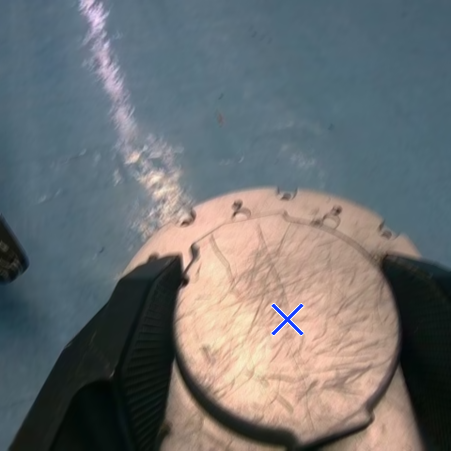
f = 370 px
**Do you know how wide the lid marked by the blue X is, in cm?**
Approximately 5.2 cm.

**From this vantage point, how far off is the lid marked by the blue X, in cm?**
Close to 8.8 cm.

